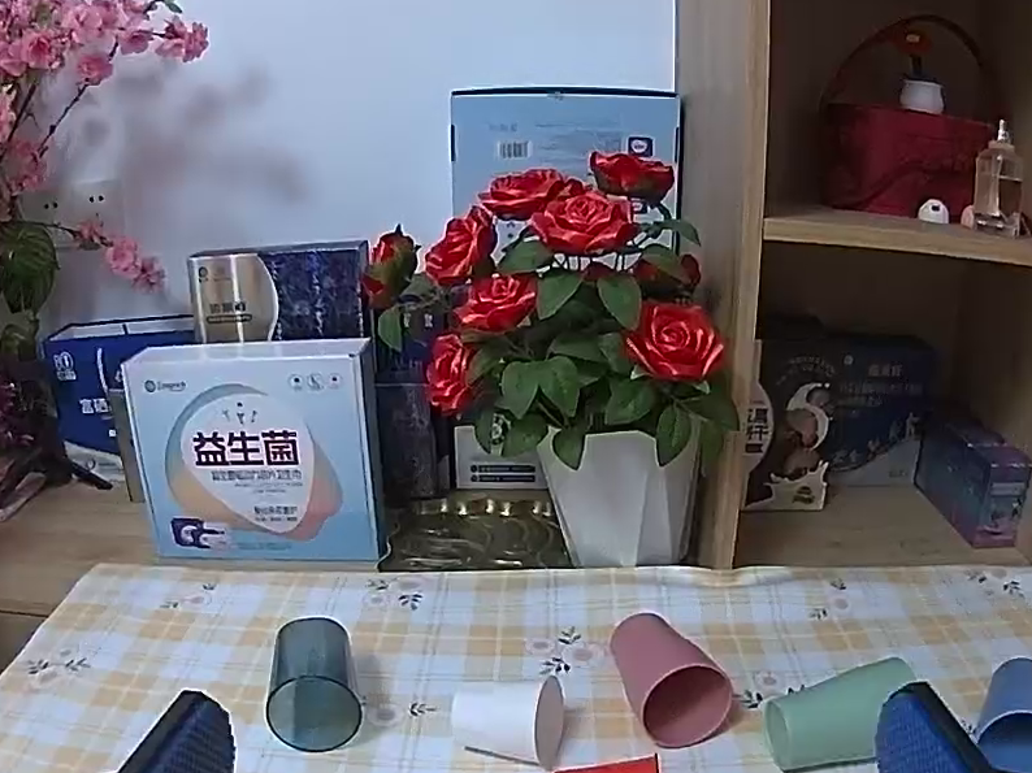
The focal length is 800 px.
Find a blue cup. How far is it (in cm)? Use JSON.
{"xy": [1020, 699], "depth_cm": 48.1}
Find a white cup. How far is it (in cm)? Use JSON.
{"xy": [507, 716], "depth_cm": 51.4}
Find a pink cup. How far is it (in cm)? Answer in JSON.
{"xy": [681, 699], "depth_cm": 58.4}
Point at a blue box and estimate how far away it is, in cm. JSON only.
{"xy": [255, 441], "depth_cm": 79.5}
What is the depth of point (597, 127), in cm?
86.5
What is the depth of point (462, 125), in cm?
86.4
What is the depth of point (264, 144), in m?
0.945
